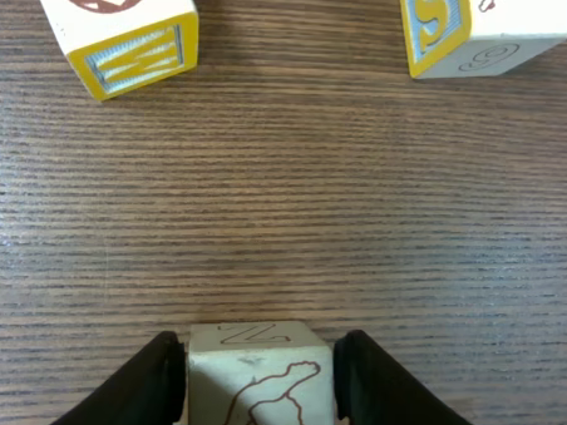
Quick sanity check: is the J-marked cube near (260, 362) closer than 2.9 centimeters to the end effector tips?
yes
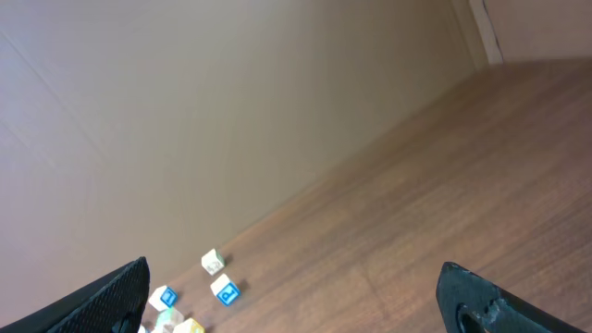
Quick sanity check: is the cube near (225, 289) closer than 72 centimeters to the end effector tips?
yes
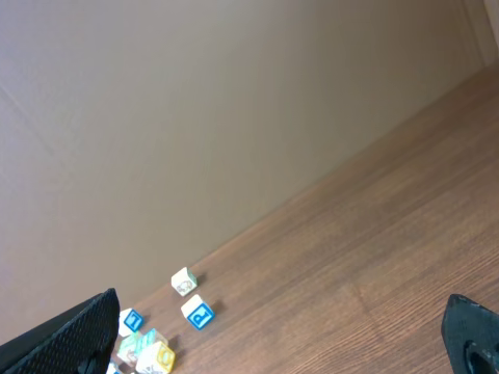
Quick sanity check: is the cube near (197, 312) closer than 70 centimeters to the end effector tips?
yes
